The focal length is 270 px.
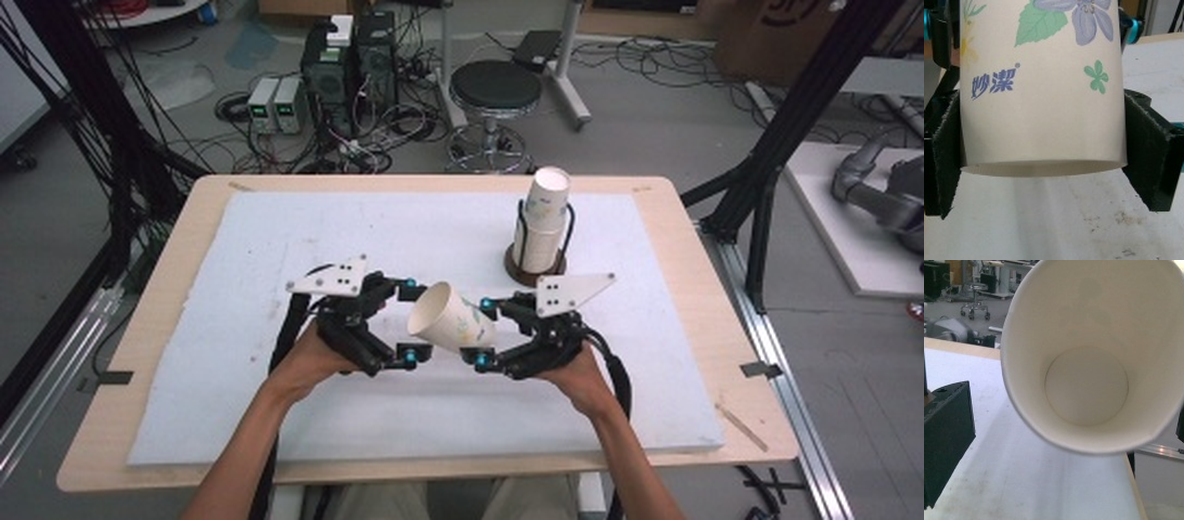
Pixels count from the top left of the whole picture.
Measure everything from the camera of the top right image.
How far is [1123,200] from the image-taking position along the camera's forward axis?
26.0cm

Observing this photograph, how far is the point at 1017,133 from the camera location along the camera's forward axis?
0.074 meters

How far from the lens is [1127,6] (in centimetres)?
183.6

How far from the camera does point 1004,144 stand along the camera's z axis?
0.248ft

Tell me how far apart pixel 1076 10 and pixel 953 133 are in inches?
2.10

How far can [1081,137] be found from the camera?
7.8cm

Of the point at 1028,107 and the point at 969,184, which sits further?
the point at 969,184

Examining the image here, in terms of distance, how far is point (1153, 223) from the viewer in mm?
241

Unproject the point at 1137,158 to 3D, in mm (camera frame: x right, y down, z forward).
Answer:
(27, 9, 94)

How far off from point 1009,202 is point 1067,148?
0.640ft

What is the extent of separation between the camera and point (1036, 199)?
0.848 ft

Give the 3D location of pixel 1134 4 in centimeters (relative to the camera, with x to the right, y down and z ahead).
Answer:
(52.4, -82.7, 183.8)

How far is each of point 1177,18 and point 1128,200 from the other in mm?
1200

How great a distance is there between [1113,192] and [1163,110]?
0.169 metres

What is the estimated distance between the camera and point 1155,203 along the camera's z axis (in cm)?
8.7

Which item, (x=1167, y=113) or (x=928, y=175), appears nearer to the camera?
(x=928, y=175)

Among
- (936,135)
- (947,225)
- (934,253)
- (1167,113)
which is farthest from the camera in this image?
(1167,113)
